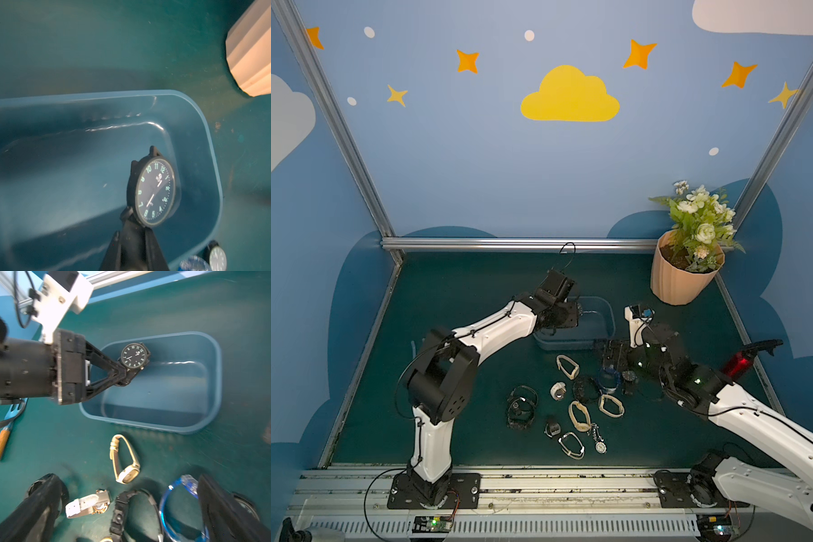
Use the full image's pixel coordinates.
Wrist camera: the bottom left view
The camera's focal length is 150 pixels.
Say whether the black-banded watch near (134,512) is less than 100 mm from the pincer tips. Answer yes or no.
No
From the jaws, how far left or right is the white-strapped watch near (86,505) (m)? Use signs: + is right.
-0.057
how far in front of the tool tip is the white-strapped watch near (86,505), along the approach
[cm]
7.5
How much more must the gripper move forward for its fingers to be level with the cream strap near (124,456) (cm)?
15.4
